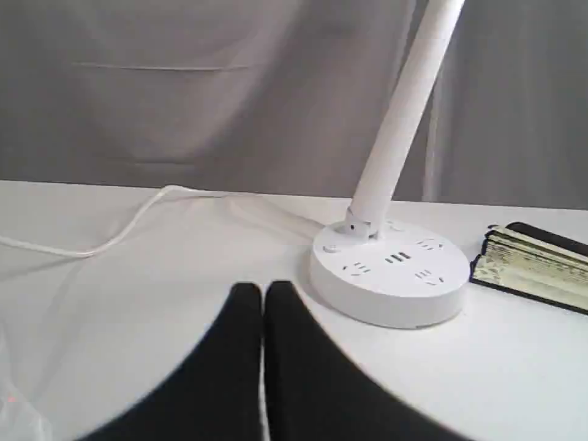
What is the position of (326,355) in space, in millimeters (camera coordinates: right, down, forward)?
(5, 21, 87)

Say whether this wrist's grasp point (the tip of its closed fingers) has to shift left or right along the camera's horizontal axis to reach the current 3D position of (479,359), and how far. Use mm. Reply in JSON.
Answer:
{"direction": "right", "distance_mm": 151}

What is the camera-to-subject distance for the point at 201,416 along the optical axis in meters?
0.067

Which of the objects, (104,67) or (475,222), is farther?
(104,67)

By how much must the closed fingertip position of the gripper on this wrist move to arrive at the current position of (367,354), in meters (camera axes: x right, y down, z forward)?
(0.063, 0.083, 0.323)

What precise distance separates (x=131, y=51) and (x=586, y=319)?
47.11 inches

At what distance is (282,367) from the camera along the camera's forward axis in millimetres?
83

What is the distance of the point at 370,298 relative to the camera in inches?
18.54

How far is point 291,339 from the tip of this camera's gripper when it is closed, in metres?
0.033

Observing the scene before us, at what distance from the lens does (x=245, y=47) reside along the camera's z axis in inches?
53.44

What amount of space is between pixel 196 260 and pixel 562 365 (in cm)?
32.9

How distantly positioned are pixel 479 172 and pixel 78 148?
41.66 inches

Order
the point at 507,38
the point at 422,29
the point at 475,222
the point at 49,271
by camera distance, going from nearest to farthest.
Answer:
the point at 422,29, the point at 49,271, the point at 475,222, the point at 507,38

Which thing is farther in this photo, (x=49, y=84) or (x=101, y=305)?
(x=49, y=84)

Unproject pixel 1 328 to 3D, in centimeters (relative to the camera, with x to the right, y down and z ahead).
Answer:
(-23.4, 8.7, 43.6)

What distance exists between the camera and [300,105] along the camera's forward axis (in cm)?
140.2

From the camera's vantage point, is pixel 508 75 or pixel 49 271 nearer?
pixel 49 271

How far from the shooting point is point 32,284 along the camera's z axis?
0.493 m

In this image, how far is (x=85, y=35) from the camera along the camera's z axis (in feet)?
4.401

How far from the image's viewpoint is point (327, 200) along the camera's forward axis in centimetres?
70.2

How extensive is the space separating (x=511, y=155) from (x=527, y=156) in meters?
0.038

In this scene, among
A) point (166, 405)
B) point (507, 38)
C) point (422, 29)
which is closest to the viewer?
point (166, 405)

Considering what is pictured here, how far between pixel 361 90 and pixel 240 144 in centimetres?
34.2

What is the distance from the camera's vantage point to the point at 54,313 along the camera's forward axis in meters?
0.458

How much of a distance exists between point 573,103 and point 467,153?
0.267 m

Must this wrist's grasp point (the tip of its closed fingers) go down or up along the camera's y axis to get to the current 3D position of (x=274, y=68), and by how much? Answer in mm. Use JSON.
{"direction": "up", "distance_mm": 406}

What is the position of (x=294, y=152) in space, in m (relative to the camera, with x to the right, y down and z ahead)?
(0.001, -0.180, 1.449)
